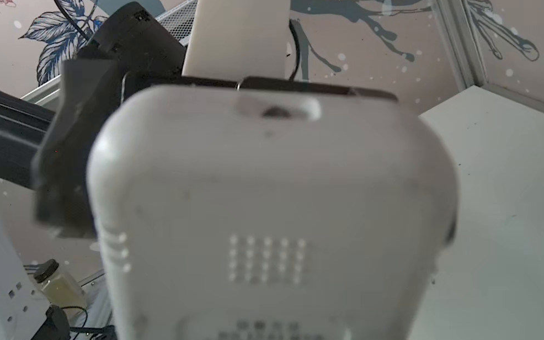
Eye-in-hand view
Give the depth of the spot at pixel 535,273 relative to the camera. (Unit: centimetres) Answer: 37.5 cm
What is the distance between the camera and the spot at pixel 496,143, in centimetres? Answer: 53.4 cm
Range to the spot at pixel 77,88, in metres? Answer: 0.115 m
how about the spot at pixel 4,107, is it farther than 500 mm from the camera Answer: Nope
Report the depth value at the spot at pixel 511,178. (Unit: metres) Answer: 0.477 m
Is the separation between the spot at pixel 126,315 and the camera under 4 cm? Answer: Nope
